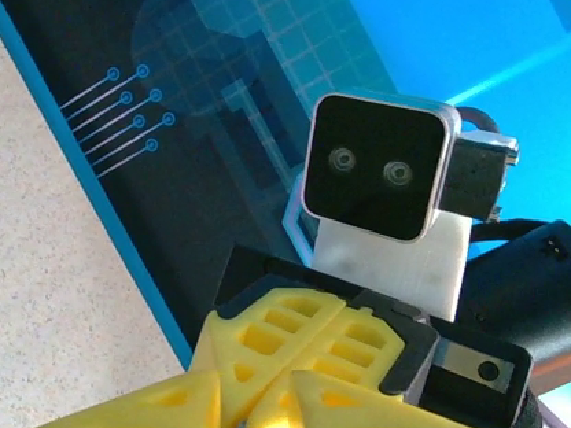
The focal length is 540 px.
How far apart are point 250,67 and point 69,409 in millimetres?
451

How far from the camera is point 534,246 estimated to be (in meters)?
0.23

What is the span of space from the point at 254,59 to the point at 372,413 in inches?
25.72

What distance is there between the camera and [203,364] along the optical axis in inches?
4.72

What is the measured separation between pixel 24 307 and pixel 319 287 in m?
0.42

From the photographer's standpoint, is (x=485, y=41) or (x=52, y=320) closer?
(x=52, y=320)

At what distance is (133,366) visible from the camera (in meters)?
0.61

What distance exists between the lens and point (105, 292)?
0.63 meters

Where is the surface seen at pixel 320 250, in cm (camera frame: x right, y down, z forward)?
(1.2, 1.3, 19.6)

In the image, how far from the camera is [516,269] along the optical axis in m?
0.23

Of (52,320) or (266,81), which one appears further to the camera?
(266,81)

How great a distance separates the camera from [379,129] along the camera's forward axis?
0.545 ft

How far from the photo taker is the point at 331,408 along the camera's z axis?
7.6 cm

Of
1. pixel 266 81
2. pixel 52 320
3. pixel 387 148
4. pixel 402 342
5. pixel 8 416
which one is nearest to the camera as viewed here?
pixel 402 342

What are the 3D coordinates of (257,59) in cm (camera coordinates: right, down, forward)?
(-3.7, -19.9, 68.4)

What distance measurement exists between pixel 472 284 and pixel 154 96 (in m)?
0.58

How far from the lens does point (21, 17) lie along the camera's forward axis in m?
0.72

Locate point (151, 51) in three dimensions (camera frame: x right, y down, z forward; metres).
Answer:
(-0.181, -0.219, 0.704)

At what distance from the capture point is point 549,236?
0.768 ft

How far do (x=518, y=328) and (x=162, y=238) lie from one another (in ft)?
1.94

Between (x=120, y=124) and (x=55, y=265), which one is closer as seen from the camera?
(x=55, y=265)

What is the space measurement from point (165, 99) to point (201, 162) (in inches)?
3.87

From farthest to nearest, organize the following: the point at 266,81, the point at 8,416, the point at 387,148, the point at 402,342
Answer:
the point at 266,81
the point at 8,416
the point at 387,148
the point at 402,342
